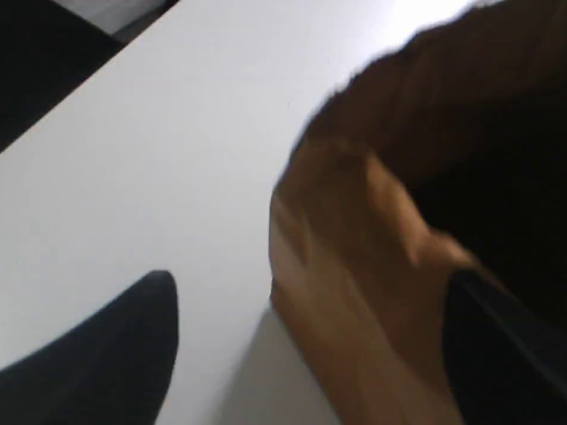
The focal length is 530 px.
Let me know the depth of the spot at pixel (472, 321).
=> 10.4 cm
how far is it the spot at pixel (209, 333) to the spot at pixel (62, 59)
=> 98.7 cm
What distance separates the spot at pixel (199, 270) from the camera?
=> 41.8 cm
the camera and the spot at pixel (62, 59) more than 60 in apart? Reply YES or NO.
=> NO
